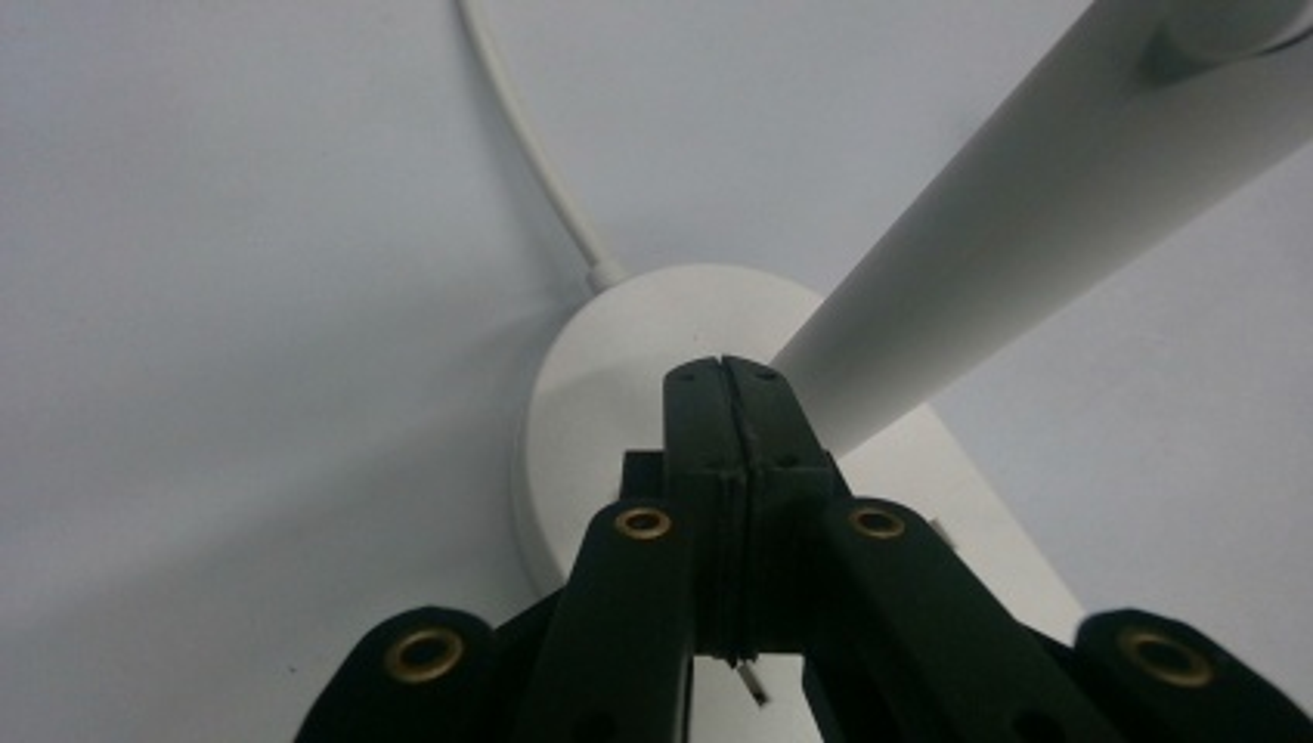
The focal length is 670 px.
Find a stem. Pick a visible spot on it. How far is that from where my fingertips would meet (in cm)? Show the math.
Where the fingertips would meet: at (714, 416), depth ≈ 11.4 cm
Stem: at (992, 249), depth ≈ 7.4 cm
Forward = object depth - fingertip depth = 7.4 - 11.4 = -4.0 cm
Right of the fingertips ≈ 2.7 cm
Down from the fingertips ≈ -2.1 cm
Straight-line distance = sqrt(forward^2 + right^2 + down^2) = sqrt((-4.0)^2 + 2.7^2 + (-2.1)^2) = 5.3 cm
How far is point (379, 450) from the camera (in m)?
0.16
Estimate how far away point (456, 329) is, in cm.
17.5
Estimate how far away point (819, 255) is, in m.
0.22
